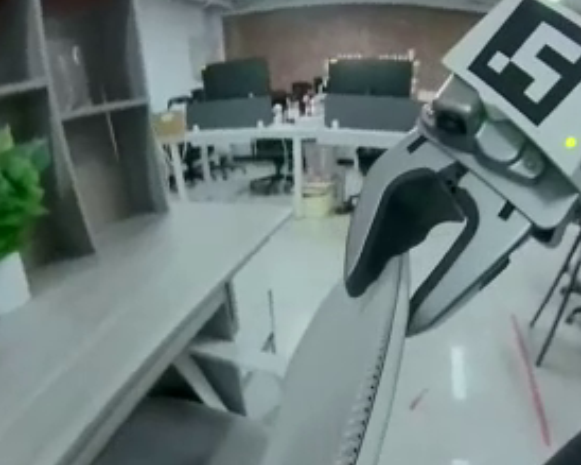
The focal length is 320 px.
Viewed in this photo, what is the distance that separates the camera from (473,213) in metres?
0.176

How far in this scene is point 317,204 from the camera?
2939 millimetres

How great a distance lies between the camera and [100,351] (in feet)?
1.104

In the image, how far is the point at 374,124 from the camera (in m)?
2.496

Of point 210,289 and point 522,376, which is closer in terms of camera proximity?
point 210,289

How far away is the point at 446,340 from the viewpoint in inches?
53.71

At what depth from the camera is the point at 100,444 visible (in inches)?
11.15

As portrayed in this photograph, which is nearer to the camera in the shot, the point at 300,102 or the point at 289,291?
the point at 289,291

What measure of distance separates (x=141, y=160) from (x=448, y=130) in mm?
786

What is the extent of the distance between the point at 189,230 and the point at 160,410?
1.525 ft

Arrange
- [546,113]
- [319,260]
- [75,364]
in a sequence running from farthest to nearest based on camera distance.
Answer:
[319,260]
[75,364]
[546,113]

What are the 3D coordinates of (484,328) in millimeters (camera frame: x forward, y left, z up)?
(1444, -1000, -427)

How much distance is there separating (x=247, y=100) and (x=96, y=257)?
2.452 metres

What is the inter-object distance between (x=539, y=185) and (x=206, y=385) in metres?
0.738

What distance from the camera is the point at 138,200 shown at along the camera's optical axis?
33.14 inches

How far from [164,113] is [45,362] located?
3.043 m

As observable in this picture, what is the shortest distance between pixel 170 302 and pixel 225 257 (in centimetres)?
15.2

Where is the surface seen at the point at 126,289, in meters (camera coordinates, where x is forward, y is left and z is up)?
(0.474, 0.259, -0.077)

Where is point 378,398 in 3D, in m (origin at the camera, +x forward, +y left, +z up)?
(0.101, -0.032, -0.058)

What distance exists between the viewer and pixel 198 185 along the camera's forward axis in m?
4.037

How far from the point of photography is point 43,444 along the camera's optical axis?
0.209 metres

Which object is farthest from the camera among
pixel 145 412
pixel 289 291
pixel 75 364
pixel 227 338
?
pixel 289 291

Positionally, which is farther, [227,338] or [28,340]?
[227,338]
